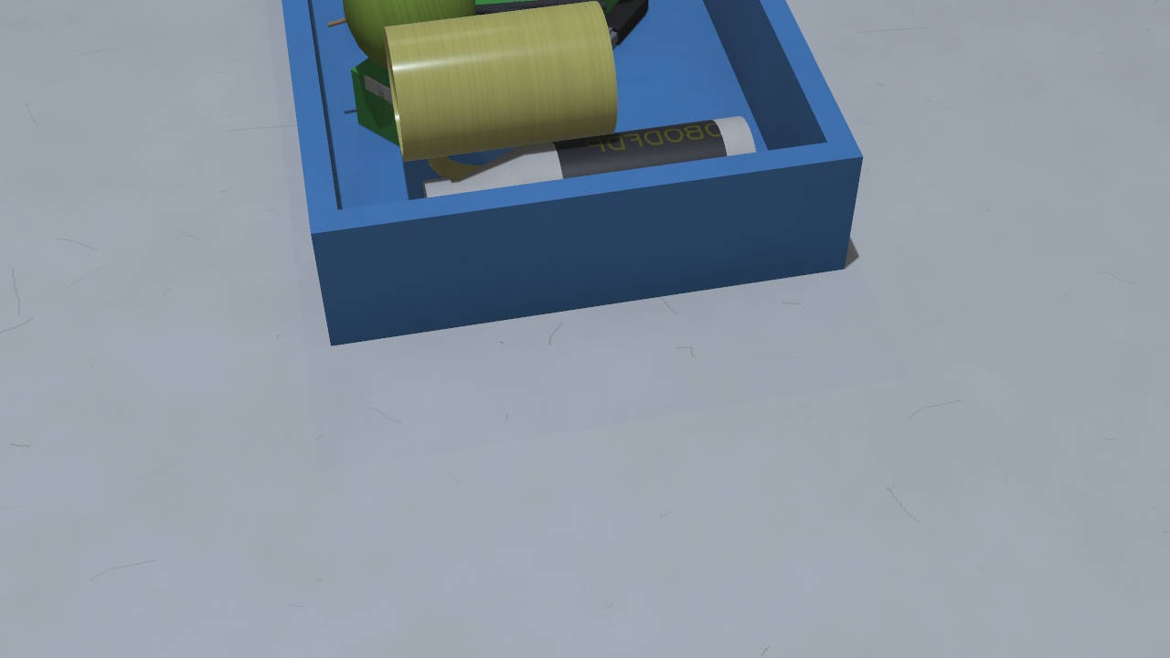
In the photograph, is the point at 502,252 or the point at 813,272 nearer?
the point at 502,252

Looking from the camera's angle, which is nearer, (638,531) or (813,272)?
(638,531)

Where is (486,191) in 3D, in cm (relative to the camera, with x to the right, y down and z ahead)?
(-4.5, -6.4, 72.4)

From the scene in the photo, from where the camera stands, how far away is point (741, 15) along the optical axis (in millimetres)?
865

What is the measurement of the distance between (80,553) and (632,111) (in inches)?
15.07

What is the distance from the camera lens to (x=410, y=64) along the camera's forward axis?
0.738 m

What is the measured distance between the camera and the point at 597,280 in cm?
76.4

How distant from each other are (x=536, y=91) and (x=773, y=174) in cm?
11.9

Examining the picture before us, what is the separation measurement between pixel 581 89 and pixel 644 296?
10.8 cm

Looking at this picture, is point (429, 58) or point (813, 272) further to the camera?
point (813, 272)

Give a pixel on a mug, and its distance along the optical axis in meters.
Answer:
(500,82), 0.743 meters

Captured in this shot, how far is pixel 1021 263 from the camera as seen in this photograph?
798mm

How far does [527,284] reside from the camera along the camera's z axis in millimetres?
757

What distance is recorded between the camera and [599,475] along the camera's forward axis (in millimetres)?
706

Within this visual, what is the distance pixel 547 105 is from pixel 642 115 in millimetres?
133

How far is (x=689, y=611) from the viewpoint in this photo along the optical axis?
657 mm

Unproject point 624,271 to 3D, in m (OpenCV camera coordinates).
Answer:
(0.019, -0.028, 0.764)

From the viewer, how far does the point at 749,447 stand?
717 millimetres
